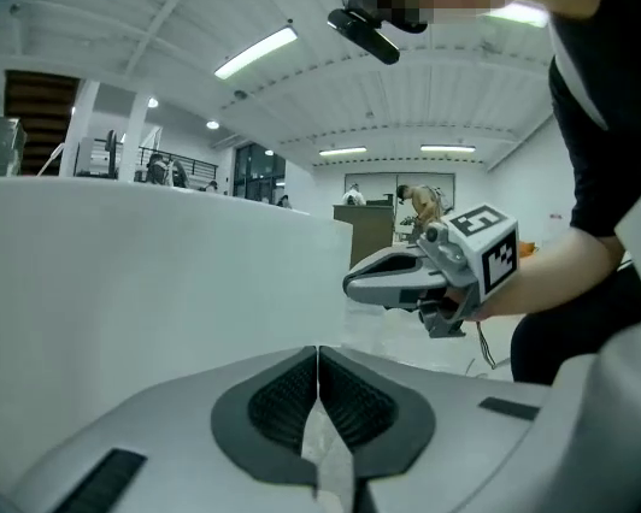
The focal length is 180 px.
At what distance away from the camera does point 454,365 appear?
67.3 centimetres

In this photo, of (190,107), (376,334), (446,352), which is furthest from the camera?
(190,107)

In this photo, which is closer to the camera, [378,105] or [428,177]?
[378,105]

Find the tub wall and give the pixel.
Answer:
(107, 270)

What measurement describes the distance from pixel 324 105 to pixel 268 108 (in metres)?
1.039

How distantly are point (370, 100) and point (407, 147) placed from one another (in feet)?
5.901

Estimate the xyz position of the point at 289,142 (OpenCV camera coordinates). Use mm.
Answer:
(-743, -2809, 4000)

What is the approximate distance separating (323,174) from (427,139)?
9.390 ft

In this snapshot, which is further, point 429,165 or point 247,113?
point 429,165

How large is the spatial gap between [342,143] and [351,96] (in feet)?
4.654

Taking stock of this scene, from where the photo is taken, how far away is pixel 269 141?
376.2 cm

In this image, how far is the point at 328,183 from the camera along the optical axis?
5047 millimetres

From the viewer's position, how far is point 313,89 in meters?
2.269

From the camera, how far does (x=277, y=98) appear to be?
2440 millimetres

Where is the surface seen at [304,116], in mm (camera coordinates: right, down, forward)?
(-300, -2717, 2983)

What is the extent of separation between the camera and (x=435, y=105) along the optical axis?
7.404 ft

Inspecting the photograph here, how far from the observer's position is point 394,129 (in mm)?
3238

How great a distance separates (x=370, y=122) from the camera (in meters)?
3.081
